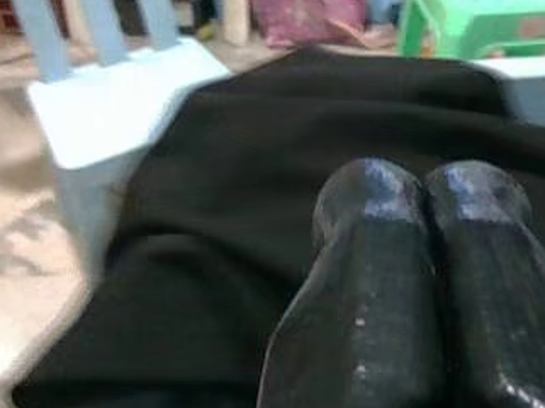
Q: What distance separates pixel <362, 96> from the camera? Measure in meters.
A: ~0.365 meters
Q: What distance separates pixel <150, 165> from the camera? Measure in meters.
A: ~0.373 meters
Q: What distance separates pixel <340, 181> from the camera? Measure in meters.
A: ~0.091 meters
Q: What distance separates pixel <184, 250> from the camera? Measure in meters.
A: ~0.303 meters
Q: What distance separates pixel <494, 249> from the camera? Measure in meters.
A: ~0.070 meters
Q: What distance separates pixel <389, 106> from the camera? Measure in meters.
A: ~0.348 meters
